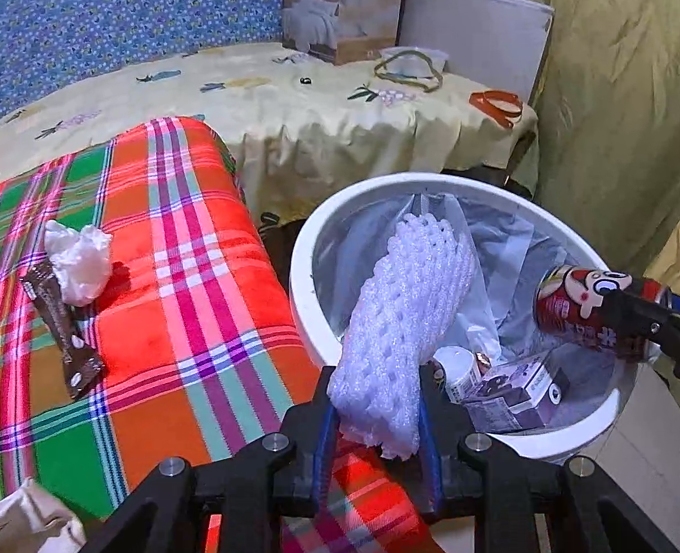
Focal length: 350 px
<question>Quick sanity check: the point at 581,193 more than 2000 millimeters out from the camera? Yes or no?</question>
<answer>no</answer>
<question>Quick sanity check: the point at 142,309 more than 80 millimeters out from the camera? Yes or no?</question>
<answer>yes</answer>
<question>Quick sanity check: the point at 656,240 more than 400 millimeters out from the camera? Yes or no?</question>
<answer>yes</answer>
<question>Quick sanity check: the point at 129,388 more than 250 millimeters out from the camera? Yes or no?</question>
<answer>no</answer>
